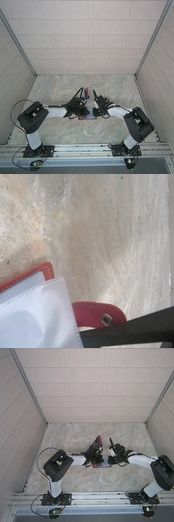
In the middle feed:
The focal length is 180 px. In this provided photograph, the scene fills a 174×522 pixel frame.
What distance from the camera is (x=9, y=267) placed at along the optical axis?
3.81 inches

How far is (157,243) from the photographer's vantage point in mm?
426

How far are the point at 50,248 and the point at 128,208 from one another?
174mm

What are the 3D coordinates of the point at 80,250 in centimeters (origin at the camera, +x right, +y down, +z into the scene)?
(-0.7, -0.8, 16.9)

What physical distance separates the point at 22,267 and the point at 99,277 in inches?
4.35

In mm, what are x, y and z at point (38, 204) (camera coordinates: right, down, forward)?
(-33, -36, 124)

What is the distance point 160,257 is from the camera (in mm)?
454

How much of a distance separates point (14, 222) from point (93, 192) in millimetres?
111

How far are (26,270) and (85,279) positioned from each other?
0.08 meters

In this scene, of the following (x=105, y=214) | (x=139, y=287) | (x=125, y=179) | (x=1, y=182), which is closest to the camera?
(x=1, y=182)

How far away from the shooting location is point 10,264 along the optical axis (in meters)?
0.10

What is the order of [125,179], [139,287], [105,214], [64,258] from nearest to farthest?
1. [64,258]
2. [105,214]
3. [125,179]
4. [139,287]

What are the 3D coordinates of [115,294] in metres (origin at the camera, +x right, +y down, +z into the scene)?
(0.032, 0.040, 0.239)

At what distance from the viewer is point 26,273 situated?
10.9 centimetres

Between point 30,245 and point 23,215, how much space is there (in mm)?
18

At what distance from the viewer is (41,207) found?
0.13 m

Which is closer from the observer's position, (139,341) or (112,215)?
(139,341)

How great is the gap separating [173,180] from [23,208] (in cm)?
54.5

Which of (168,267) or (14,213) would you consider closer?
(14,213)

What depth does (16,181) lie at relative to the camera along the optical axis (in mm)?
107

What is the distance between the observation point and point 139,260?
322mm

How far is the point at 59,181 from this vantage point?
0.482ft
